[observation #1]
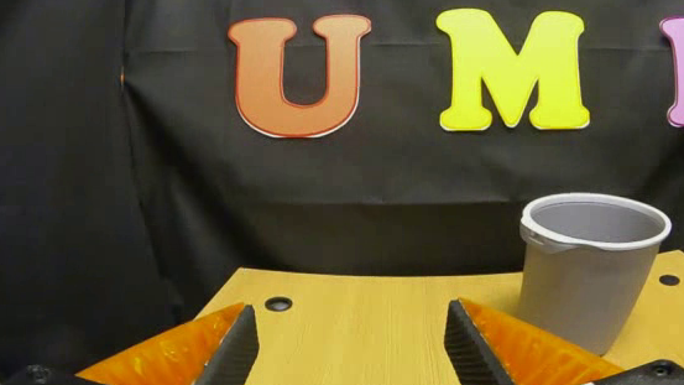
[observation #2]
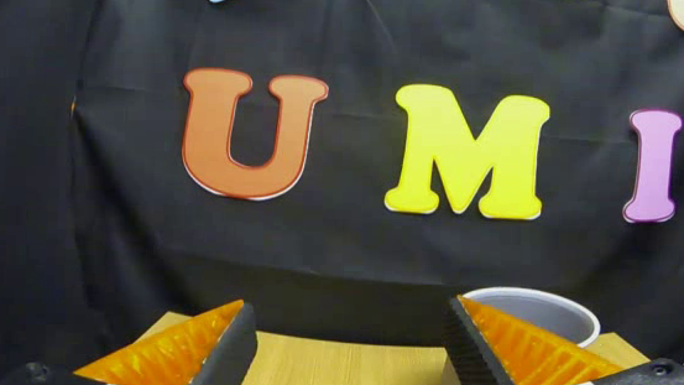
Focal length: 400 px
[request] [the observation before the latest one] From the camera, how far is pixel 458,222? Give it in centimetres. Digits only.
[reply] 68.8
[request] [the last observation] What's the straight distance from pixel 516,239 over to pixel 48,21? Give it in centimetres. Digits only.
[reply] 106.7
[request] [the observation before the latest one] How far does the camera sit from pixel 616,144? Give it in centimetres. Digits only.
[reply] 63.8
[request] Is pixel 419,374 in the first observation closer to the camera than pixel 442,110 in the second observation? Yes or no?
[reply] yes
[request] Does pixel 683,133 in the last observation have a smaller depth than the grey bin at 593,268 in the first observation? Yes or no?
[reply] no
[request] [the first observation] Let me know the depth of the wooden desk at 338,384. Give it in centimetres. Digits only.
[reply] 44.4
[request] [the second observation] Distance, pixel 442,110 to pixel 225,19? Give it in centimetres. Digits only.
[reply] 45.5
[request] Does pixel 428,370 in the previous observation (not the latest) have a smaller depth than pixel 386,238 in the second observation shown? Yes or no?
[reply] yes
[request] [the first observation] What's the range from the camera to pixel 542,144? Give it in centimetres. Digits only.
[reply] 67.7
